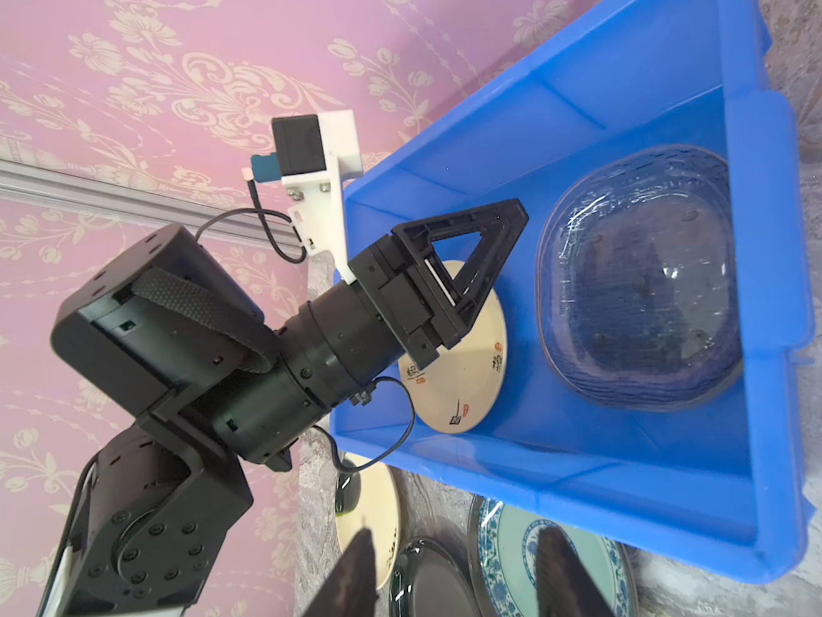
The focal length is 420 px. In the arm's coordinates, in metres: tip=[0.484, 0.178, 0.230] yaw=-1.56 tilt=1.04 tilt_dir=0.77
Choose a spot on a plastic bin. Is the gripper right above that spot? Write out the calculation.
Plastic bin: pixel (685, 484)
Where the gripper would land: (751, 472)
Gap right in the image ≈ -0.022 m
Gap up in the image ≈ -0.005 m
Image right, in the arm's axes = (cos(yaw), sin(yaw)) = (cos(-1.56), sin(-1.56)) = (0.011, -1.000)
Image up, in the arm's axes = (-sin(yaw), cos(yaw)) = (1.000, 0.011)
Move = gap right × image right + gap up × image up = -0.022 × (0.011, -1.000) + (-0.005) × (1.000, 0.011) = (-0.005, 0.022) m
Target = tip + move = (0.484, 0.178) + (-0.005, 0.022) = (0.479, 0.200) m
Distance to move = √((-0.005)² + 0.022²) = 0.023 m
Lined up (within 0.02 m)? 0.023 ≥ 0.02, so no
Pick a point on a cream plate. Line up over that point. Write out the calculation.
Cream plate: pixel (456, 387)
Where the gripper would land: (751, 472)
Gap right in the image ≈ -0.231 m
Gap up in the image ≈ 0.051 m
Image right, in the arm's axes = (cos(yaw), sin(yaw)) = (cos(-1.56), sin(-1.56)) = (0.011, -1.000)
Image up, in the arm's axes = (-sin(yaw), cos(yaw)) = (1.000, 0.011)
Move = gap right × image right + gap up × image up = -0.231 × (0.011, -1.000) + 0.051 × (1.000, 0.011) = (0.048, 0.232) m
Target = tip + move = (0.484, 0.178) + (0.048, 0.232) = (0.532, 0.410) m
Distance to move = √(0.048² + 0.232²) = 0.237 m
Lined up to begin with (within 0.02 m)? 0.237 ≥ 0.02, so no
